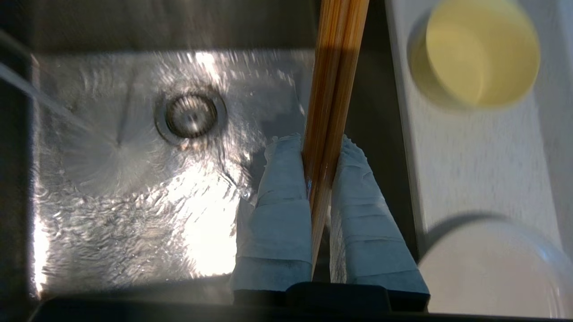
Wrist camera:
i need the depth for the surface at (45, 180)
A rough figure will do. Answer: 45 cm
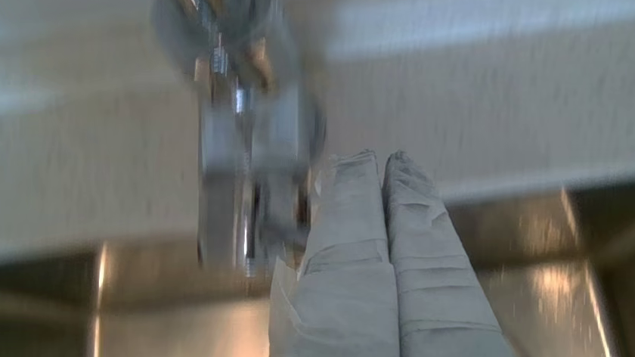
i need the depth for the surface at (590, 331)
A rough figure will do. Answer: 42 cm
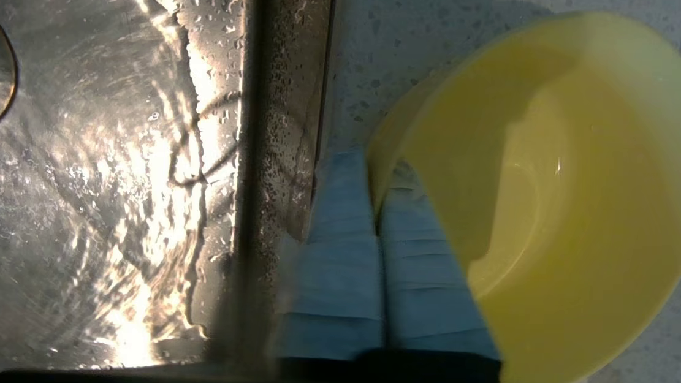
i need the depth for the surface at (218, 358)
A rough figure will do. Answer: 38 cm
